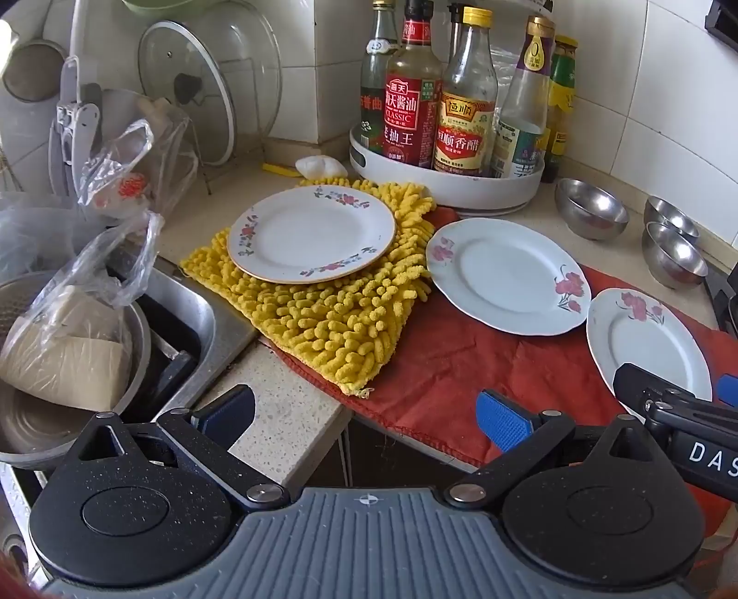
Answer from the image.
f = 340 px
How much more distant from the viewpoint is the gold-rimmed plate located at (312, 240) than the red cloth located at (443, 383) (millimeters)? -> 95mm
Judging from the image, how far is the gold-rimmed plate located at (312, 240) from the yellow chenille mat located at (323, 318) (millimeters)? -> 105mm
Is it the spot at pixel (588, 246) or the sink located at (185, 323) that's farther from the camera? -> the spot at pixel (588, 246)
